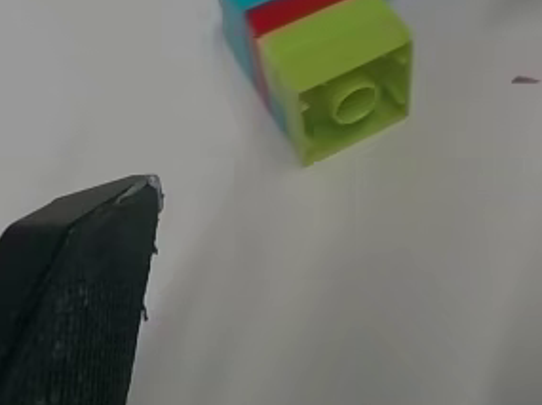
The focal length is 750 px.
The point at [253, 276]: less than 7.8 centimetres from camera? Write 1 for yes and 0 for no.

0

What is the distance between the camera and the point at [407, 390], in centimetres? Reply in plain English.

The camera is separated from the point at [407, 390] by 16.4 centimetres.

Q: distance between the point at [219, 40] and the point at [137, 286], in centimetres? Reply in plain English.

The point at [219, 40] and the point at [137, 286] sit about 13.1 centimetres from each other.

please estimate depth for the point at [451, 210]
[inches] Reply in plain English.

Measured from the camera, the point at [451, 210] is 7.2 inches away.

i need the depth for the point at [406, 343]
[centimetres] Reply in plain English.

The distance between the lens and the point at [406, 343] is 16.9 centimetres.

